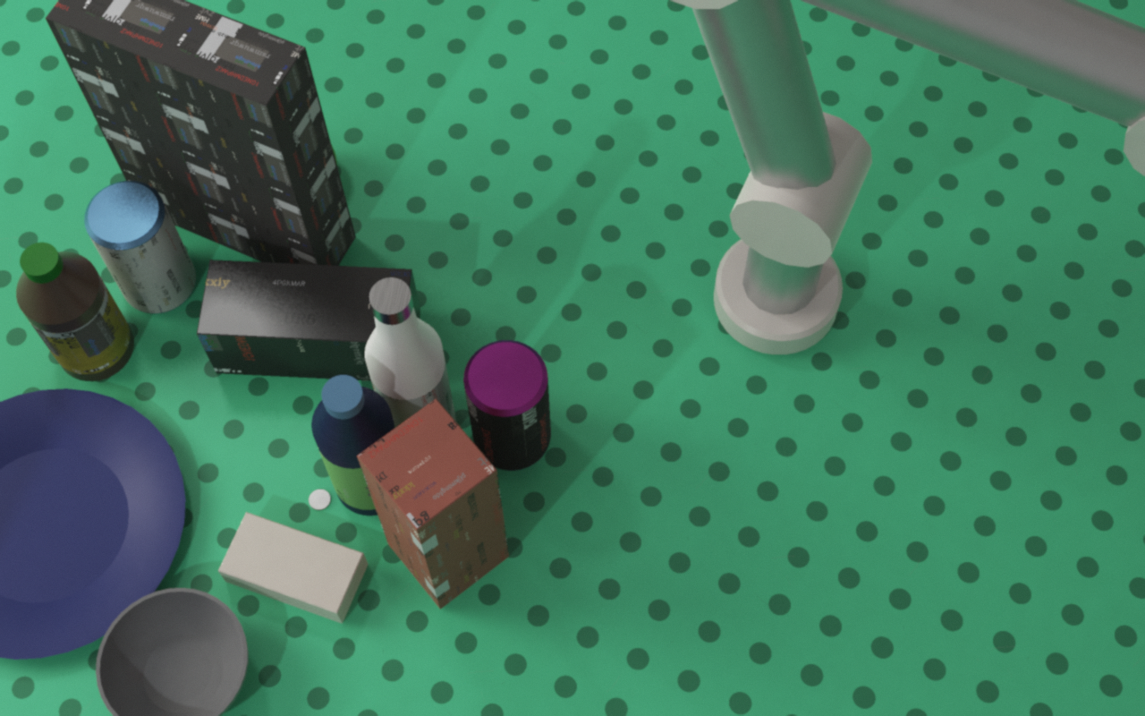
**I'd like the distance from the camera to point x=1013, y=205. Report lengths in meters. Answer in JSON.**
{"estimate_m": 1.42}

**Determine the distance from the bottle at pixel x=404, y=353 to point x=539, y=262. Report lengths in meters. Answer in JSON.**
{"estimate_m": 0.26}

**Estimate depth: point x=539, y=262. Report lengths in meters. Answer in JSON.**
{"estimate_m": 1.40}

